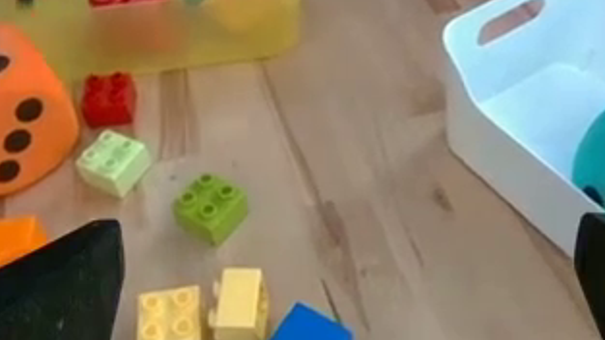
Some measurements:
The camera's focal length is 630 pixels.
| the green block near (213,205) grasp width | 3.6 cm. |
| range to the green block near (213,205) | 35.9 cm. |
